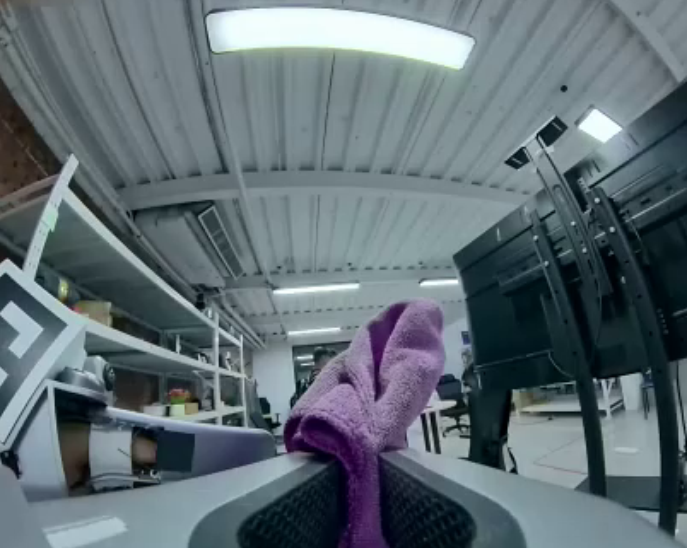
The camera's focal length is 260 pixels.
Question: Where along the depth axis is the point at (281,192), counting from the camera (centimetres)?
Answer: 211.6 centimetres.

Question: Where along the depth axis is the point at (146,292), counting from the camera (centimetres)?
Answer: 148.3 centimetres.

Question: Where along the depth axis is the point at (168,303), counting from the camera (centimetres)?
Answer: 166.4 centimetres.

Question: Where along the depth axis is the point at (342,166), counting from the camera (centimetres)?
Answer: 221.0 centimetres.

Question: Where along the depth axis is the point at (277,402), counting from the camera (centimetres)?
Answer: 431.7 centimetres.

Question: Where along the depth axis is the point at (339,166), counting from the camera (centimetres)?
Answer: 220.6 centimetres.

